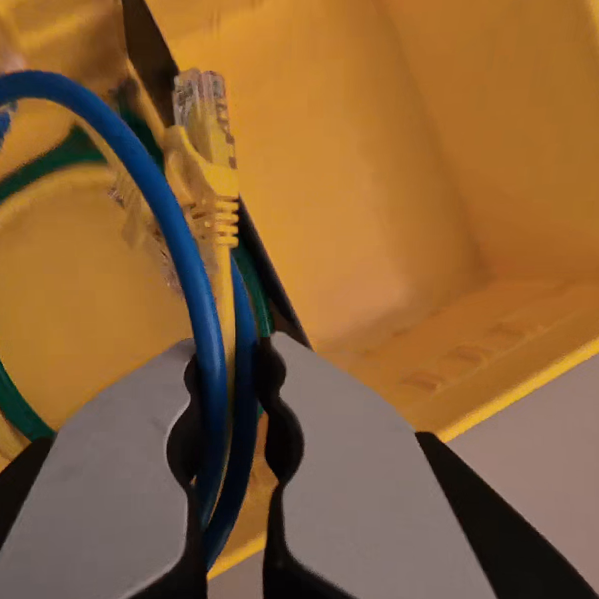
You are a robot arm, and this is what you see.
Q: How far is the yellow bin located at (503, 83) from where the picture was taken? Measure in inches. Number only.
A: 10.6
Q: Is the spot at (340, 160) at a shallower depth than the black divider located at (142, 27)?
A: No.
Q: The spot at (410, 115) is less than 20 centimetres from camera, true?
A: No.
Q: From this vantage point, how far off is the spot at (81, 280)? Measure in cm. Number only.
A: 26.0
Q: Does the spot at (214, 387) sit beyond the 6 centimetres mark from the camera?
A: Yes.
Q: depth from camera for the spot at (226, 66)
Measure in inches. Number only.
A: 11.1
